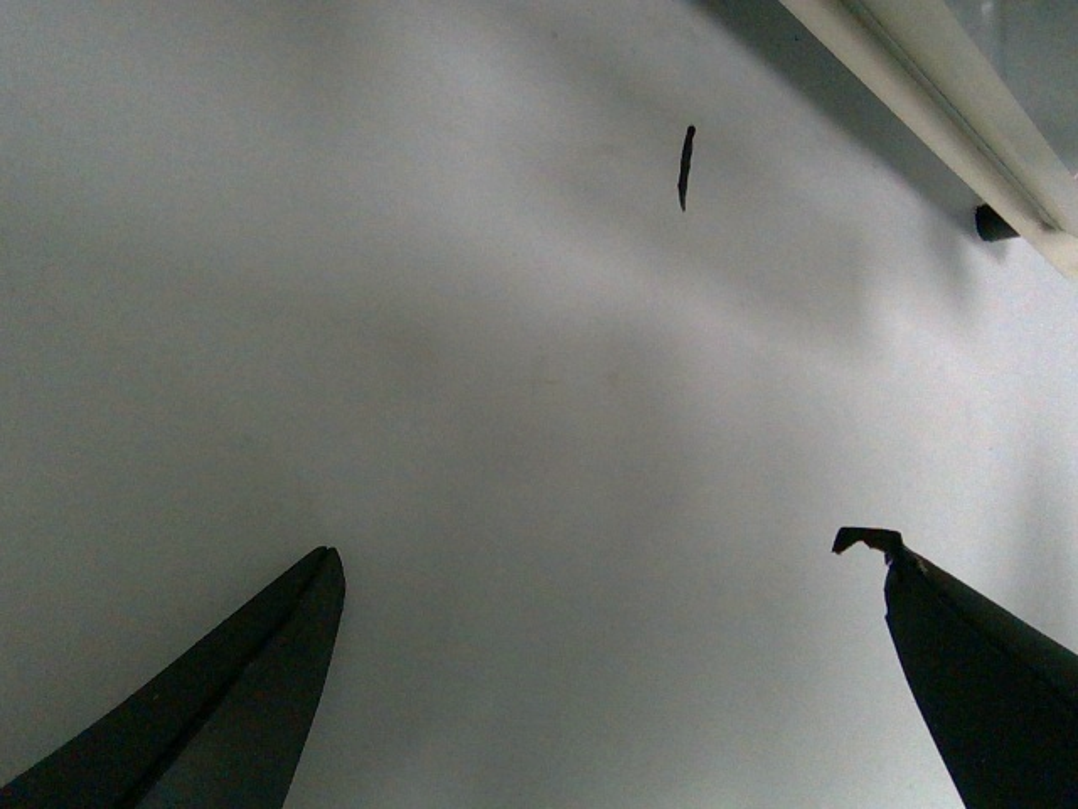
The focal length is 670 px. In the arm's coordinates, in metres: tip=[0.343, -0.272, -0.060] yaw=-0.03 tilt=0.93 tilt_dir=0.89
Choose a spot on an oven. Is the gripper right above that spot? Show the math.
Oven: pixel (950, 93)
Going straight down, the gripper lands at: (499, 549)
Offset right in the image ≈ 0.106 m
Offset up in the image ≈ 0.115 m
Image right, in the arm's axes = (cos(yaw), sin(yaw)) = (cos(-0.03), sin(-0.03)) = (1.000, -0.030)
Image up, in the arm's axes = (-sin(yaw), cos(yaw)) = (0.030, 1.000)
Move = offset right · image right + offset up · image up = 0.106 · (1.000, -0.030) + 0.115 · (0.030, 1.000) = (0.109, 0.112) m
Goal = tip + move = (0.343, -0.272) + (0.109, 0.112) = (0.452, -0.160) m
Distance to move = √(0.109² + 0.112²) = 0.156 m
Lined up (within 0.02 m)? 0.156 ≥ 0.02, so no
